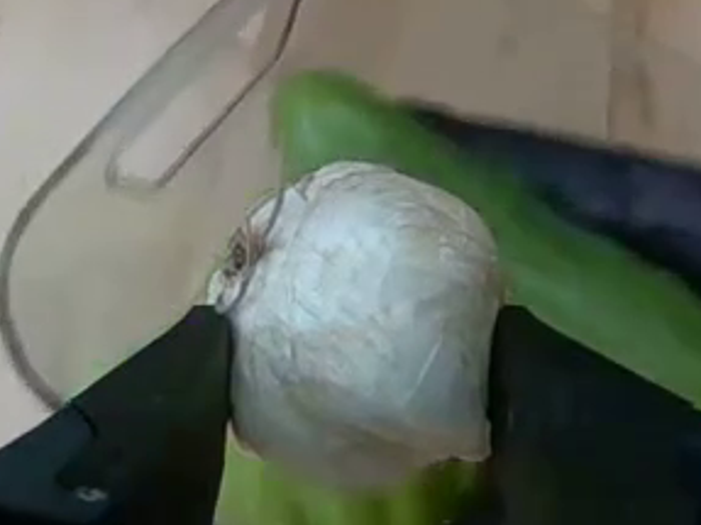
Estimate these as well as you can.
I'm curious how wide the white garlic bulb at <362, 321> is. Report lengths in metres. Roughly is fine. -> 0.03
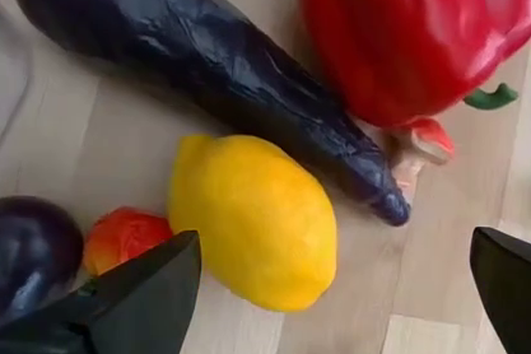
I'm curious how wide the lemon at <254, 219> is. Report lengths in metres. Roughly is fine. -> 0.05
